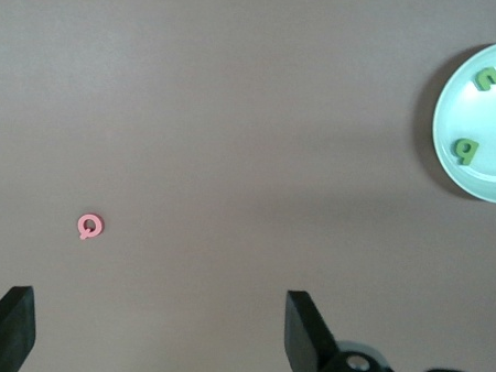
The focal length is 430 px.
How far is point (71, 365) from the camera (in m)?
0.619
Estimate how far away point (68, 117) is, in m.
0.566
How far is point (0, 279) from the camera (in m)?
0.606
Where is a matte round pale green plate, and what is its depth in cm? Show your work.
Position in the image: (486, 106)
Edges: (484, 50), (484, 199)
Apparent span = 199 − 50 = 149 px
Real span ≈ 18.3 cm
Depth = focal length × real span ÷ apparent span = 430 × 18.3 ÷ 149 = 52.8 cm
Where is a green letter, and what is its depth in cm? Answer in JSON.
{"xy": [464, 148], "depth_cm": 53.4}
